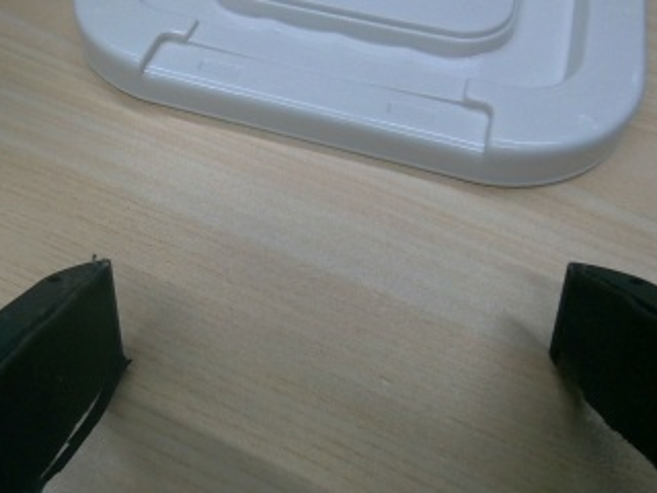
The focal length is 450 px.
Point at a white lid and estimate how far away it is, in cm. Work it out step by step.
Location: (395, 70)
Endpoints: (128, 93), (641, 93)
Apparent span = 641 − 128 = 513 px
Real span ≈ 13.9 cm
Depth = focal length × real span ÷ apparent span = 450 × 13.9 ÷ 513 = 12.2 cm
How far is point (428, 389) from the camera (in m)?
0.093
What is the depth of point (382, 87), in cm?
11.9
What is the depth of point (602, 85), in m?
0.116
